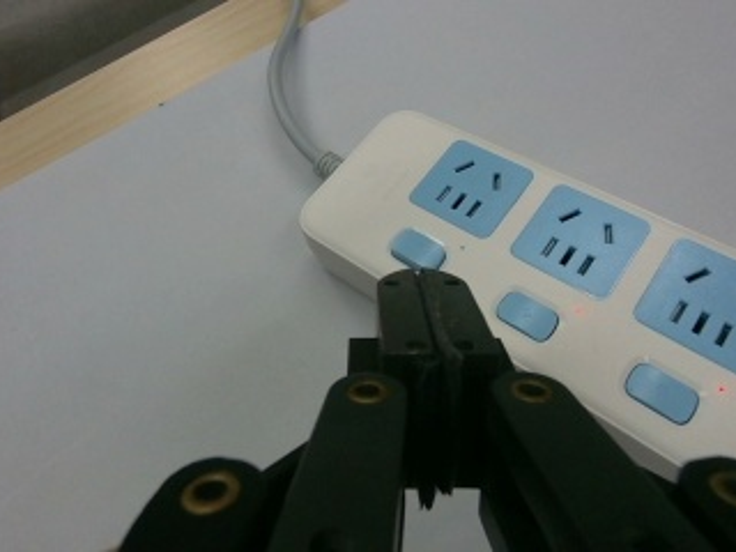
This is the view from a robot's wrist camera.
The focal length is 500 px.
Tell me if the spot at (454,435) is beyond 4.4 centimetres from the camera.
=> yes
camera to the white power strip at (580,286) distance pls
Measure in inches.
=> 6 inches or so.
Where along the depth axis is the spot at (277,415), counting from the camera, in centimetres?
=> About 19 centimetres.
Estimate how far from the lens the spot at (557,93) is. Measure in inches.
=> Approximately 9 inches.
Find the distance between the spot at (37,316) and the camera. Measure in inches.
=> I'd say 9 inches.
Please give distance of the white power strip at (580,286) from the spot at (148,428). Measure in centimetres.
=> Just about 16 centimetres.
